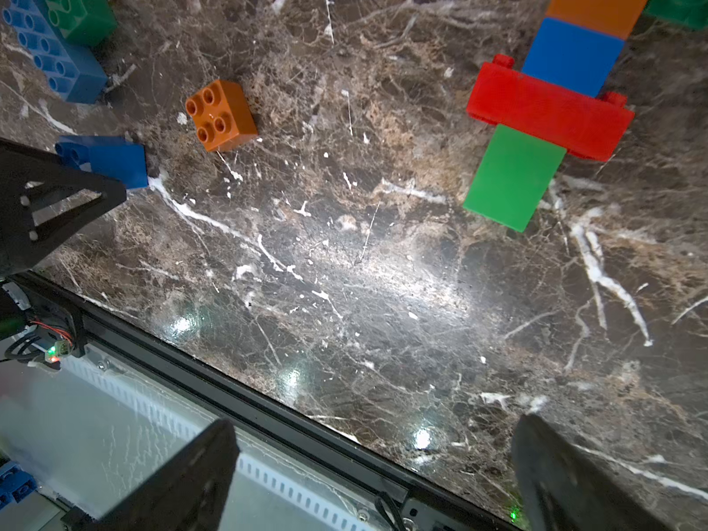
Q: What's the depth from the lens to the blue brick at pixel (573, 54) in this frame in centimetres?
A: 12.0 centimeters
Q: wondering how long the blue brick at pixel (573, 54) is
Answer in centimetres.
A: 3.2 centimeters
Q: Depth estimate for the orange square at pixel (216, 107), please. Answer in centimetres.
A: 19.0 centimeters
